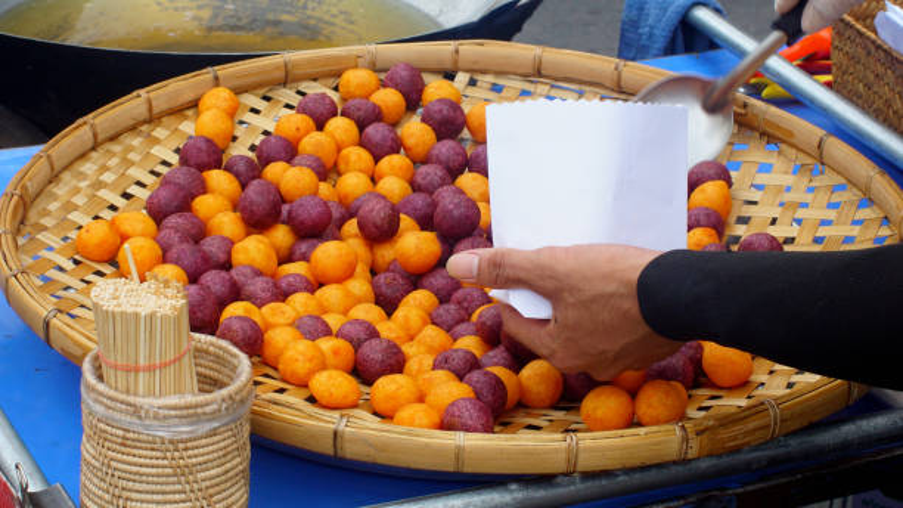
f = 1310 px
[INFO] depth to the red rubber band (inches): 25.5
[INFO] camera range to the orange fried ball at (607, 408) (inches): 31.4
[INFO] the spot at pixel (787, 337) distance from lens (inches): 27.2
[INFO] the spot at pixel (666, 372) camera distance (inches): 33.0
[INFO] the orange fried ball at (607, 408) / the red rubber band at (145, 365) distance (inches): 11.5
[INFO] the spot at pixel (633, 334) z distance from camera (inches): 29.4
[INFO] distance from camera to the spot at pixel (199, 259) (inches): 36.8
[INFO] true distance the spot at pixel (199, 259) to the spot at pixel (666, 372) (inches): 13.4
